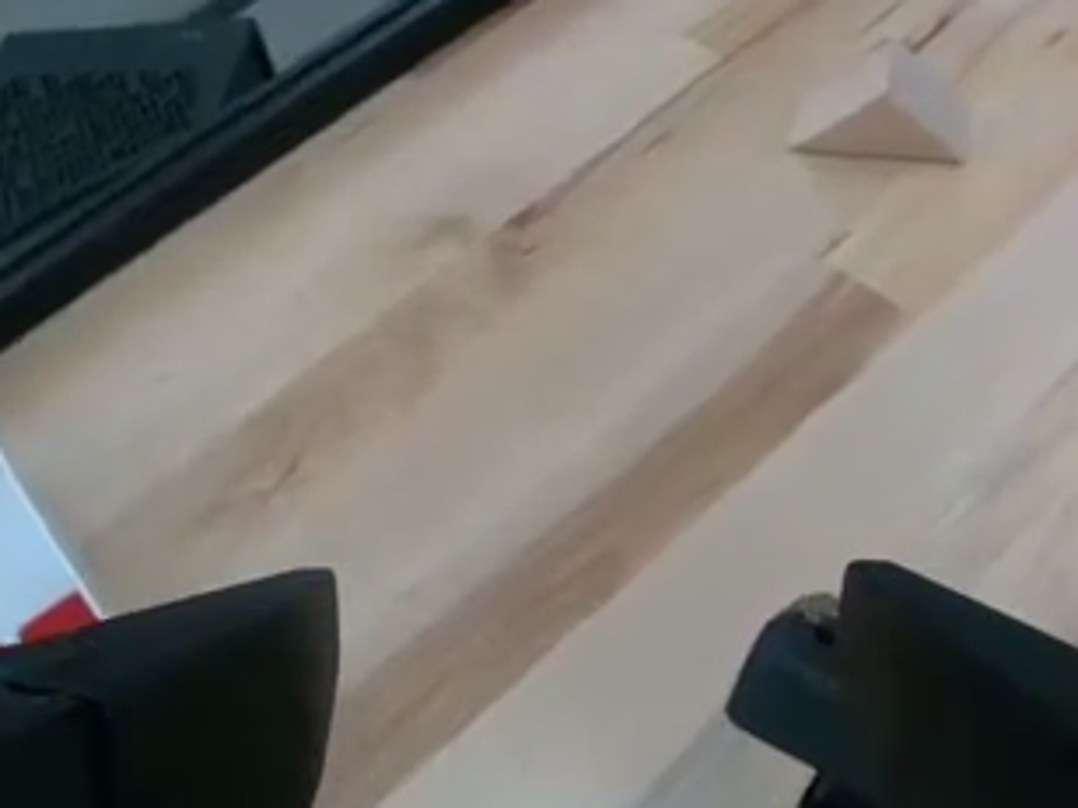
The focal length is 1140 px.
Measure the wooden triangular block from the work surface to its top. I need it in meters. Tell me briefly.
Its top is 0.027 m up.
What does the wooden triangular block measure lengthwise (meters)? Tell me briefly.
It's 0.052 m long.
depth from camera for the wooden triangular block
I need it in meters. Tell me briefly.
I'd say 0.376 m.
